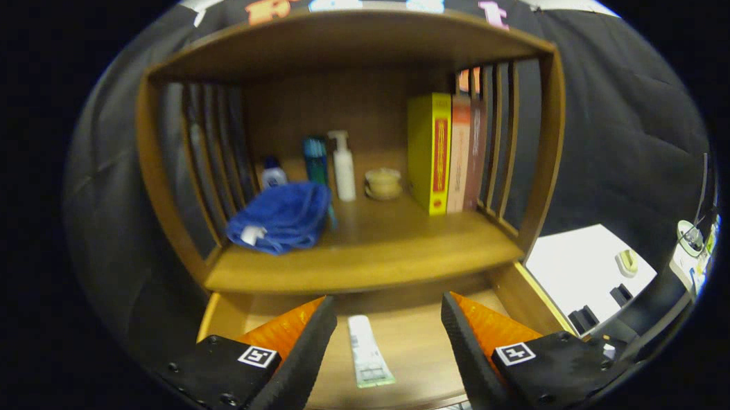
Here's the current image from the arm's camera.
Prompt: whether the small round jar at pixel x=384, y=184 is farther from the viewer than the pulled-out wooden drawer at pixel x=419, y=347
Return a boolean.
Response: true

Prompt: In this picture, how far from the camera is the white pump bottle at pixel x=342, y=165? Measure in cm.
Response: It's about 57.2 centimeters away.

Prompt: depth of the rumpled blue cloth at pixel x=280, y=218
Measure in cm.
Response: Approximately 38.9 centimeters.

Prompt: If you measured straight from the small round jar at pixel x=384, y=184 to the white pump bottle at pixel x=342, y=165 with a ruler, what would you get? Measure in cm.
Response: roughly 12.0 centimeters

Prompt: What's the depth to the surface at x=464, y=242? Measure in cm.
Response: About 37.4 centimeters from the camera.

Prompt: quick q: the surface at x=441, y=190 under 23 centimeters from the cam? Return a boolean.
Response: false

